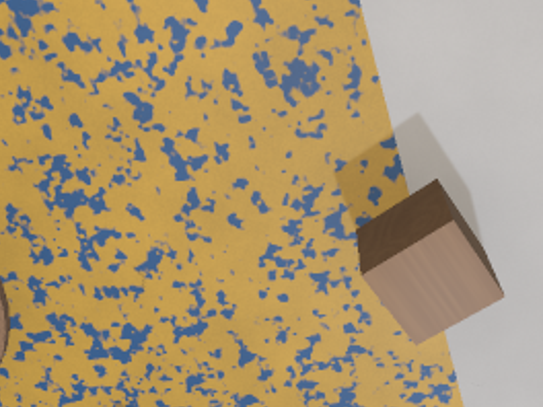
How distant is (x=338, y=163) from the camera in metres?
0.198

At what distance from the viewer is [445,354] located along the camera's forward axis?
0.223 m

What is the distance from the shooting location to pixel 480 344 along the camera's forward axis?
22.1 cm

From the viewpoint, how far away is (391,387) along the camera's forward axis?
229 mm

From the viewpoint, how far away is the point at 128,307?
22.2 cm

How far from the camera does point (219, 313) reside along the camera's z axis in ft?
0.725

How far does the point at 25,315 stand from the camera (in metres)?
0.225

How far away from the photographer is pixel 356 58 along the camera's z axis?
0.187m
